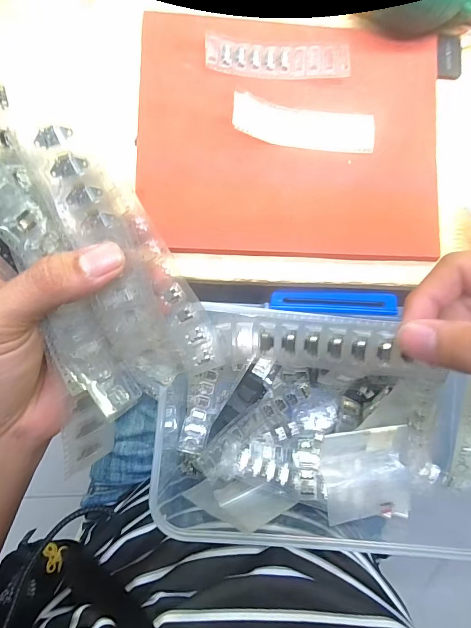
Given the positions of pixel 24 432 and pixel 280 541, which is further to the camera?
pixel 280 541

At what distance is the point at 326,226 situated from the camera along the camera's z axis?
0.28 m

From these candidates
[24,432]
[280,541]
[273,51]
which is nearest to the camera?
[24,432]

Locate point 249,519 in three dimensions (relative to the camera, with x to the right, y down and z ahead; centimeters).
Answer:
(1.0, 15.2, 25.4)

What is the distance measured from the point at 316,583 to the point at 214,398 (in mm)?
149

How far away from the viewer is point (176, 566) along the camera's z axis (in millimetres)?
243

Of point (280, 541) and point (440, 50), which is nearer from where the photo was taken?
point (280, 541)

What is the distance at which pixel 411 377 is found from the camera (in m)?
0.29

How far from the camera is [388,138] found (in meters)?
0.28

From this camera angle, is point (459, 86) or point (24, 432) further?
point (459, 86)

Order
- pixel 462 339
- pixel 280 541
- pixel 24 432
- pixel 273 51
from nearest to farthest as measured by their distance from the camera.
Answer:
pixel 462 339, pixel 24 432, pixel 280 541, pixel 273 51

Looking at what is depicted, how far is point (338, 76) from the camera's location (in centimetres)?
28.0

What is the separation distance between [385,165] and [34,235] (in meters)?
0.26

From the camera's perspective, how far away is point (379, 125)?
0.932 ft

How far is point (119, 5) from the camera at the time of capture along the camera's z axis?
275 millimetres

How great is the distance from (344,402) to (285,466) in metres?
0.07

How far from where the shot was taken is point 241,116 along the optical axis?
259 mm

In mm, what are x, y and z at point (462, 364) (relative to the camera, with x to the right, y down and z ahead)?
(98, 22, 148)

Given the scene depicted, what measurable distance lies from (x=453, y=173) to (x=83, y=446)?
34.7cm

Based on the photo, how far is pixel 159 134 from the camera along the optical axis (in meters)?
0.27

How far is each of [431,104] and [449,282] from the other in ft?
0.70

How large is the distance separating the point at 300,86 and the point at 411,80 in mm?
93

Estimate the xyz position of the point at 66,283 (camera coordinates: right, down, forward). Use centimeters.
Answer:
(-7.2, -1.3, 14.6)
